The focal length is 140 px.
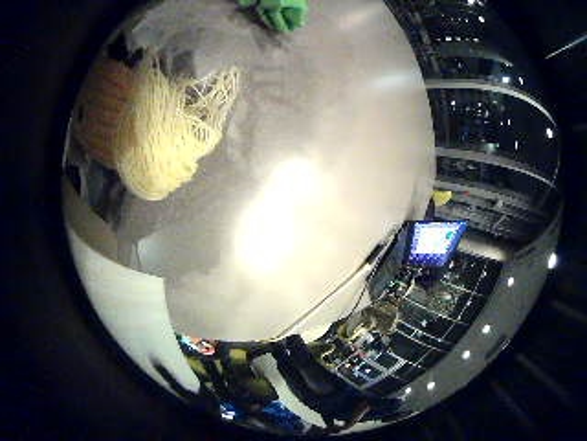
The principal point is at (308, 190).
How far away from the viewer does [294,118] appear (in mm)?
120

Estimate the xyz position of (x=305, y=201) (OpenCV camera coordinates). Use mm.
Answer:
(-6, 18, 146)

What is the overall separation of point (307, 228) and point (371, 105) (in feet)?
0.67

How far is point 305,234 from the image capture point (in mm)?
155

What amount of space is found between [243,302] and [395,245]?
0.42 metres

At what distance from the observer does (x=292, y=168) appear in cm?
12.9

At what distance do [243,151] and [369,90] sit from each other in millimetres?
206

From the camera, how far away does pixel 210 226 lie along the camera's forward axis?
0.303 ft

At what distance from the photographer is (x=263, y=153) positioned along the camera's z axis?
110 mm

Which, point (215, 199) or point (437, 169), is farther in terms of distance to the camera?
point (437, 169)

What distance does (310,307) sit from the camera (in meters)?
0.20

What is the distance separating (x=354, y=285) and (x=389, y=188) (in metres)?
0.26

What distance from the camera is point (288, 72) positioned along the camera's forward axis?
0.11 meters

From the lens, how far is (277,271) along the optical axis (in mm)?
141

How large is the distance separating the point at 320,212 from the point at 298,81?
14.3cm

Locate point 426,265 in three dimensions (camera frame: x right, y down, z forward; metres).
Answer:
(0.559, 0.394, 0.473)

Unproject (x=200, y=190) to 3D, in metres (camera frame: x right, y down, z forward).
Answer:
(-0.082, 0.004, 0.085)

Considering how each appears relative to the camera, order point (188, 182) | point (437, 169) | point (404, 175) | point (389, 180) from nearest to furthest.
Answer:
point (188, 182), point (389, 180), point (404, 175), point (437, 169)

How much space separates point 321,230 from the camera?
171 millimetres

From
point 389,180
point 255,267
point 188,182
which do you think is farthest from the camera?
point 389,180

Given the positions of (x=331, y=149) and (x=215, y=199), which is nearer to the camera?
(x=215, y=199)

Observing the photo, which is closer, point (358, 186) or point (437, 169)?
point (358, 186)

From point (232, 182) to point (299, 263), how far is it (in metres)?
0.13
